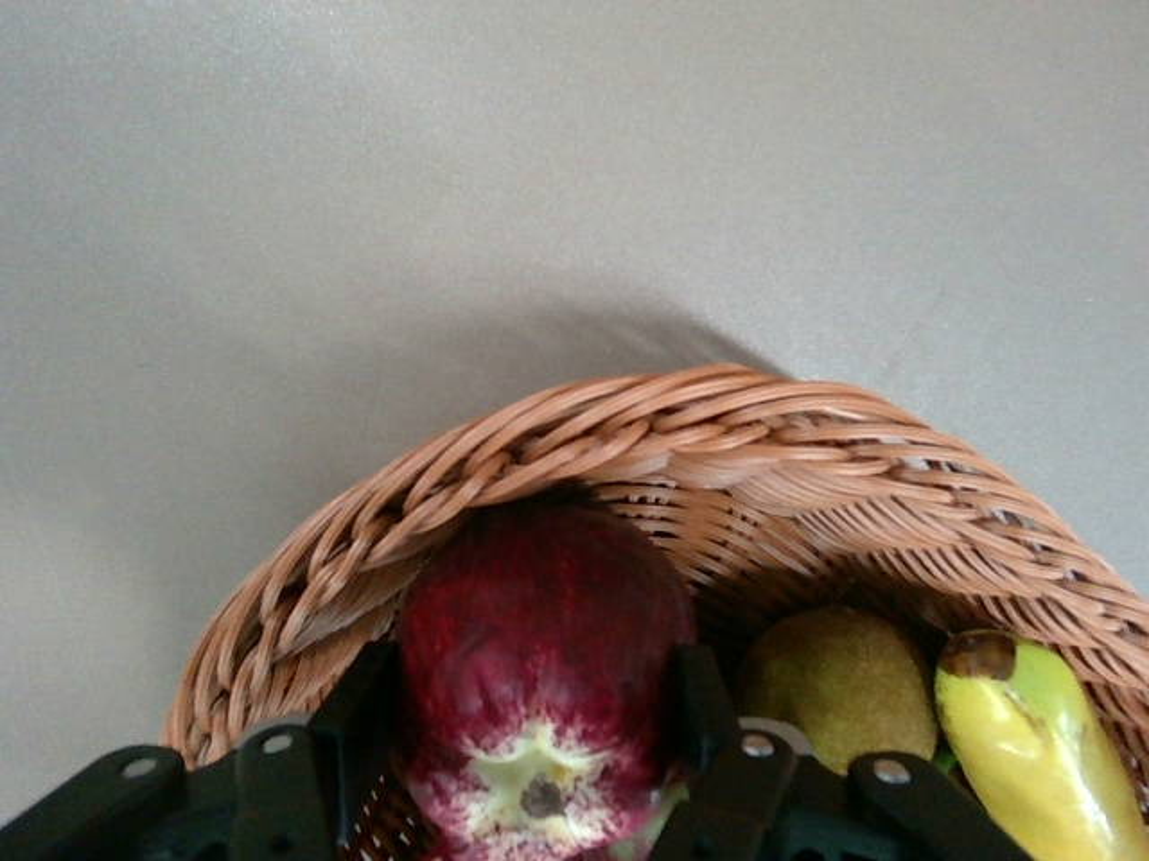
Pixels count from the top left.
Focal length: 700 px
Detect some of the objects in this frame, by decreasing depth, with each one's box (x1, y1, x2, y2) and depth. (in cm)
- wicker basket: [163, 364, 1149, 859]; 18.1 cm
- yellow banana: [935, 630, 1149, 861]; 17.0 cm

